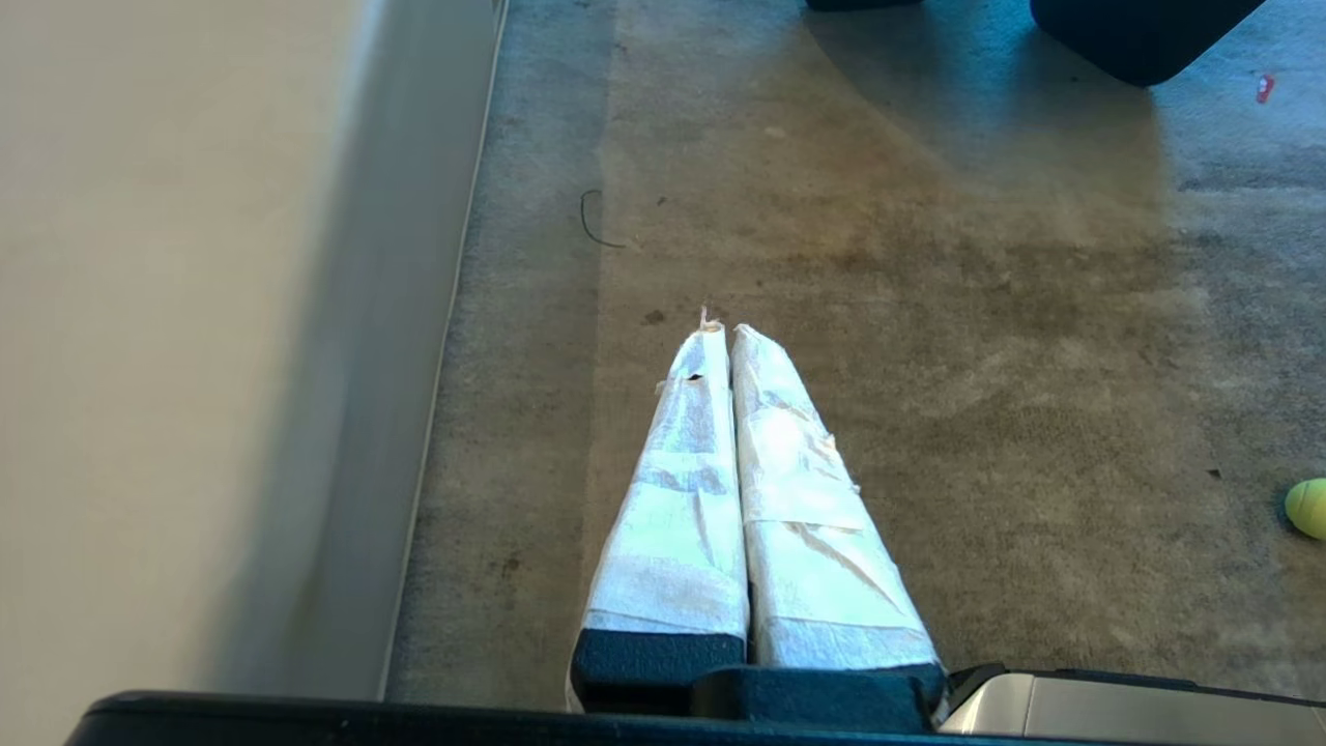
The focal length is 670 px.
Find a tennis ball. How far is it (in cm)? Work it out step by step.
Location: (1305, 500)
Edge pixels: (1305, 481), (1305, 533)
Apparent size = 533 − 481 = 52 px
Physical size ≈ 5.6 cm
Distance = focal length × physical size / apparent size = 670 × 5.6 / 52 = 72.2 cm
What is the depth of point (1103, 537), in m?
0.738
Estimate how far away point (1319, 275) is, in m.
0.894
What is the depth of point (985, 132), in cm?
97.5
